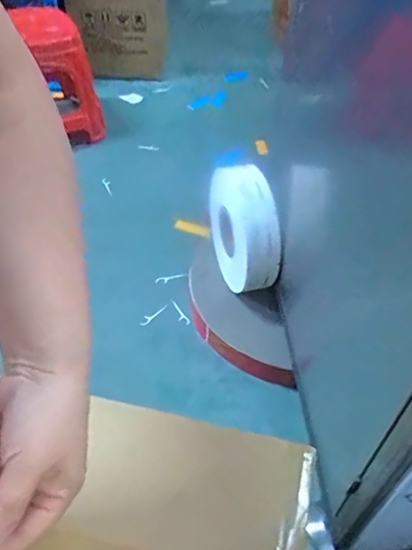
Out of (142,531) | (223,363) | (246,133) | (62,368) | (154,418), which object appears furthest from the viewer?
(246,133)

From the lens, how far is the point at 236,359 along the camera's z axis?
905 millimetres

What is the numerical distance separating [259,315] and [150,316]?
243mm

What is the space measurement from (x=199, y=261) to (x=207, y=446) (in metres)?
0.597

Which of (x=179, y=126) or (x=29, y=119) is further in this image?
(x=179, y=126)

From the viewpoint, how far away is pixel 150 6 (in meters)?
1.701

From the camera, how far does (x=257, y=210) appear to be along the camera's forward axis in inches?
32.48

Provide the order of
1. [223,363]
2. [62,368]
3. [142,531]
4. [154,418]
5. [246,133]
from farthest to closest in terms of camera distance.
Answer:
1. [246,133]
2. [223,363]
3. [154,418]
4. [142,531]
5. [62,368]

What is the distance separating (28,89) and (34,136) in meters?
0.030

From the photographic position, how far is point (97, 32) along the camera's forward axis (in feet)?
5.894

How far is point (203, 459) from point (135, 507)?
3.00 inches

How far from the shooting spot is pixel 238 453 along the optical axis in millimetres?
471

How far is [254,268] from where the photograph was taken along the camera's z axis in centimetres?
83.1

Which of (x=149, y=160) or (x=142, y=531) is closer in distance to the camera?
(x=142, y=531)

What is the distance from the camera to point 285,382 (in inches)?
33.32

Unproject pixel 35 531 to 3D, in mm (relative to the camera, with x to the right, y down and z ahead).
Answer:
(-100, 150, 286)

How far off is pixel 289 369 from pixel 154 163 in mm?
1172

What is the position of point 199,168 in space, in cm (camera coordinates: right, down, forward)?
(-2.2, -38.5, 175.0)

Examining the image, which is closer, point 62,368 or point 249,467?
point 62,368

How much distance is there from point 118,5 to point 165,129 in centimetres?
45.7

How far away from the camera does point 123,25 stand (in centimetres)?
175.0

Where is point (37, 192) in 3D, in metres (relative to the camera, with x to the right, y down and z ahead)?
(-0.109, -0.053, 0.318)

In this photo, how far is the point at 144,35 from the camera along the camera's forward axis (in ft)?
5.604
